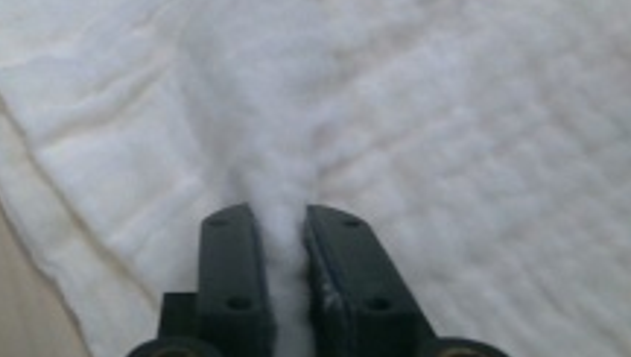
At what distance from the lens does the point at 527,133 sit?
0.132 meters

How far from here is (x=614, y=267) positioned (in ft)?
0.394

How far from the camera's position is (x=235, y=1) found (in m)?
0.126

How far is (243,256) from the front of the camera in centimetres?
8.3

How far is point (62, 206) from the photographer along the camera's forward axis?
4.68 inches

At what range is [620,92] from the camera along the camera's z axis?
138mm

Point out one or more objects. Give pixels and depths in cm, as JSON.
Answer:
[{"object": "cloth", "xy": [425, 92], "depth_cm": 13.5}]

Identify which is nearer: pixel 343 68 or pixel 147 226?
pixel 147 226

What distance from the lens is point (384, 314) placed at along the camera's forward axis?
0.239ft

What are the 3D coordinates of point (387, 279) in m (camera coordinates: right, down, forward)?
(0.009, 0.012, 0.079)

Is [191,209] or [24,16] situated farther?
[24,16]

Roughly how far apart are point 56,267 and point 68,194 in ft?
0.048

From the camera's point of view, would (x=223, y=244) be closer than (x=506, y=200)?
Yes

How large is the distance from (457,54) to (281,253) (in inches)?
2.69

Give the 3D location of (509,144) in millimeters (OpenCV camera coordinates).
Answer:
(37, -6, 130)

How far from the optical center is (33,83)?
12.8cm

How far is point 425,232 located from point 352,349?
5.1 cm

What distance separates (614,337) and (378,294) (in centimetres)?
5.9
